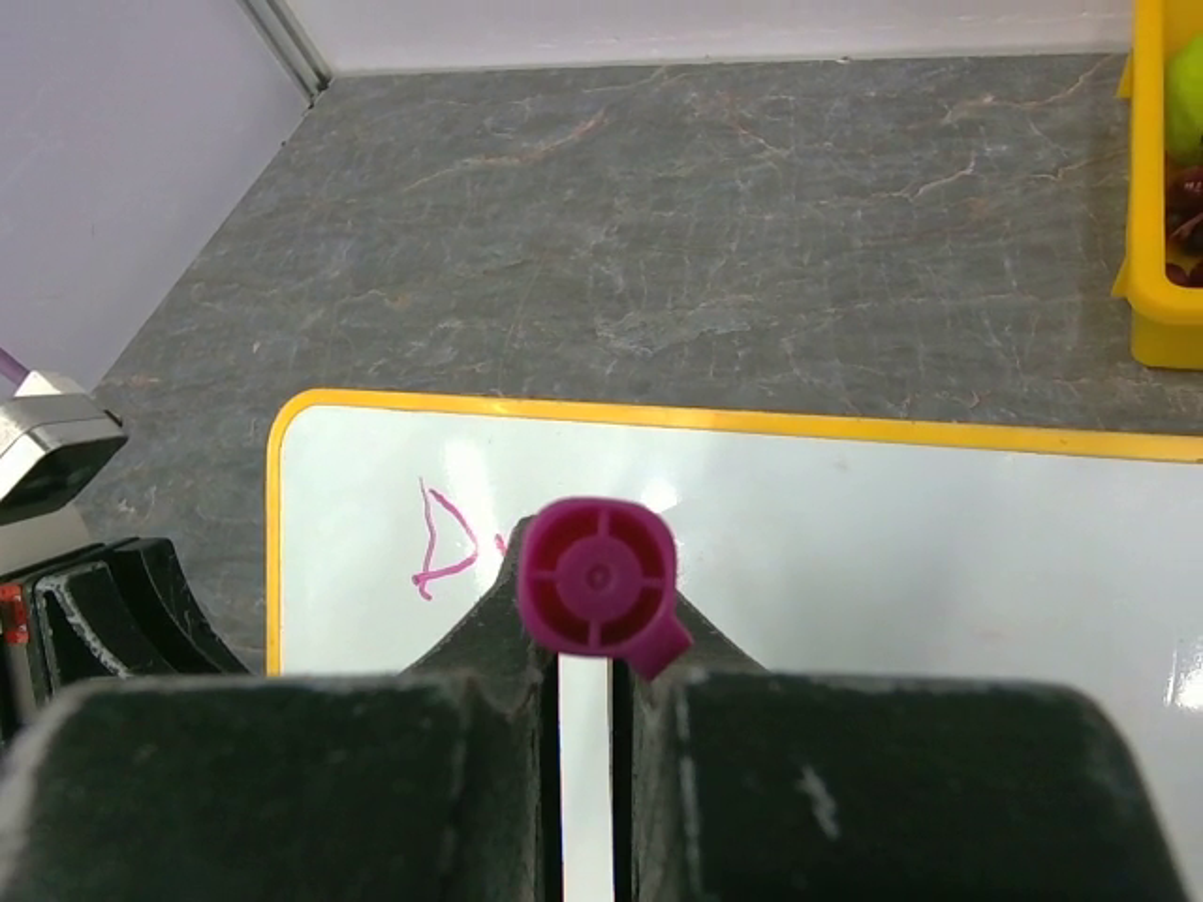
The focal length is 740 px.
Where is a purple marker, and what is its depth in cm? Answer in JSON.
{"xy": [598, 555], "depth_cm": 6.7}
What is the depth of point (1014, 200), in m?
0.421
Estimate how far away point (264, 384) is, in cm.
54.2
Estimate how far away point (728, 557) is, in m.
0.200
